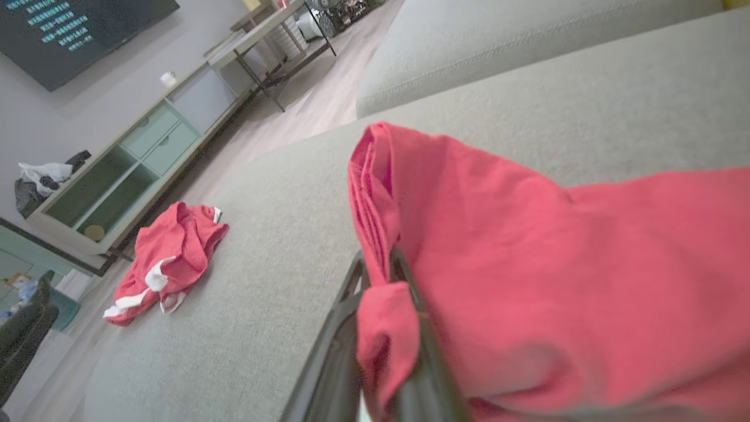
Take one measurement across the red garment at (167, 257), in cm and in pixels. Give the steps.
Physical size ≈ 15.9 cm
Edges: (136, 315), (196, 206)
Size in the image = √((196 − 136)² + (315 − 206)²) = 124 px
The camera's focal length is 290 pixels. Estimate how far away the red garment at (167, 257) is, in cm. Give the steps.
Depth = focal length × physical size ÷ size in the image = 290 × 15.9 ÷ 124 = 37.2 cm
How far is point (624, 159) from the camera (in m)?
0.16
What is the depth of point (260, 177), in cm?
45.4
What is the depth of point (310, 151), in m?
0.41
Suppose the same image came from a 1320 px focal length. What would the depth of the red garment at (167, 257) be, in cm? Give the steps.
Depth = focal length × physical size ÷ size in the image = 1320 × 15.9 ÷ 124 = 169.3 cm
